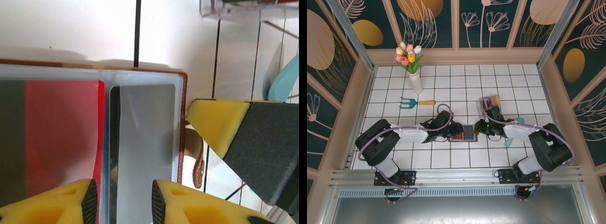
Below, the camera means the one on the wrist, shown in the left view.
Camera frame vertical offset sign from the gripper axis for the red card @ (50, 138): up
required lateral move for the red card @ (50, 138): left
the grey card @ (146, 150) horizontal side vs hand: right
the grey card @ (146, 150) offset from the jaw tips along pointing direction: 2 in
